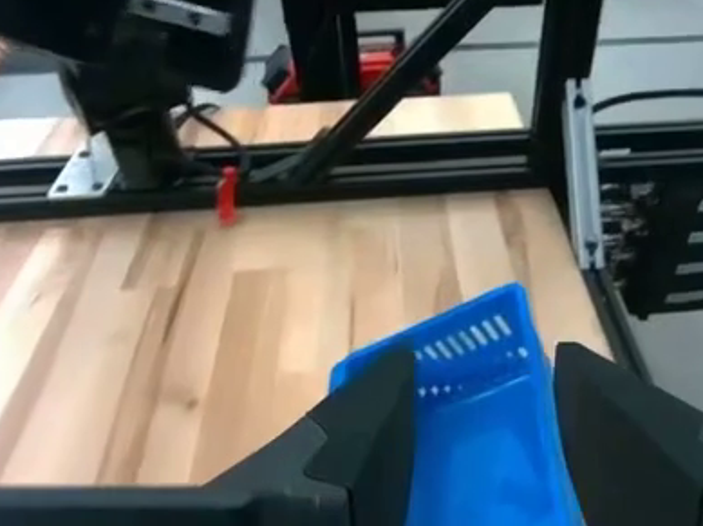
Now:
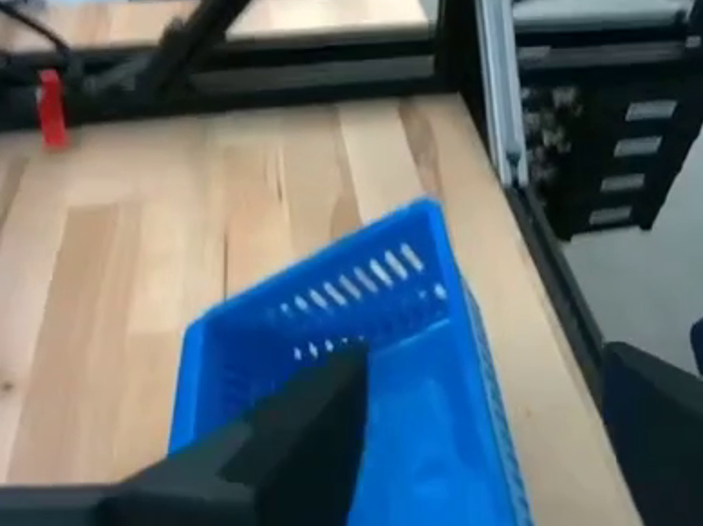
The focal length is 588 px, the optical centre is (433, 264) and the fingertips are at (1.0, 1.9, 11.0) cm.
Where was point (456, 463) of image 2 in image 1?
[528, 487]
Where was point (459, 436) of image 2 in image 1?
[530, 468]
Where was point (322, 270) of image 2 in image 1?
[434, 331]
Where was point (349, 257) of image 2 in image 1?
[455, 322]
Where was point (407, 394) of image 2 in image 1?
[493, 432]
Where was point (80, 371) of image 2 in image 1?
[242, 396]
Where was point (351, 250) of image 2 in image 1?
[456, 317]
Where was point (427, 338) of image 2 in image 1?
[510, 390]
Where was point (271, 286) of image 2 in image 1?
[394, 342]
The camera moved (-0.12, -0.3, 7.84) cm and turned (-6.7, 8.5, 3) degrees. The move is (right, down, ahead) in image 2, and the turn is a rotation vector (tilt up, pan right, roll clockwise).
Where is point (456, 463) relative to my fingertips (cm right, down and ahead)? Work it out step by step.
In image 1: (528, 487)
Lens distortion: small
Corrected for the turn = (528, 487) rotated by (6.7, -8.5, -3) degrees = (447, 406)
Disparity in y = 406 - 463 = -57 px
Pixels from centre = 406 - 264 = 142 px
Depth = (focal length × move down - pixels from centre × move ahead) / disparity = (588 × (-0.3) - 142 × 7.84) / (-57) = (-176.4 - 1113.28) / (-57) = -1289.68 / (-57) = 22.6 cm
Right of the camera = (x - centre x) × depth / focal length = (456 - 433) × 22.6 / 588 = 0.9 cm
Down from the camera = (y - centre y) × depth / focal length = (463 - 264) × 22.6 / 588 = 7.6 cm
Offset = (right, down, depth) - fingertips = (0.9, 7.6, 22.6) - (1.0, 1.9, 11.0) = (-0.1, 5.7, 11.6) cm
Would closing now pinch that exact spot? no
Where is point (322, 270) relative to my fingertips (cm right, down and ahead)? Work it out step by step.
In image 1: (434, 331)
Lens distortion: small
Corrected for the turn = (434, 331) rotated by (6.7, -8.5, -3) degrees = (348, 264)
Disparity in x = 348 - 322 = 26 px
Pixels from centre = 348 - 433 = -85 px
Depth = (focal length × move right - pixels from centre × move ahead) / disparity = (588 × (-0.12) - (-85) × 7.84) / 26 = (-70.56 - (-666.4)) / 26 = 595.84 / 26 = 22.9 cm
Right of the camera = (x - centre x) × depth / focal length = (322 - 433) × 22.9 / 588 = -4.3 cm
Down from the camera = (y - centre y) × depth / focal length = (270 - 264) × 22.9 / 588 = 0.2 cm
Offset = (right, down, depth) - fingertips = (-4.3, 0.2, 22.9) - (1.0, 1.9, 11.0) = (-5.3, -1.7, 11.9) cm
Would closing now pinch that exact spot? no
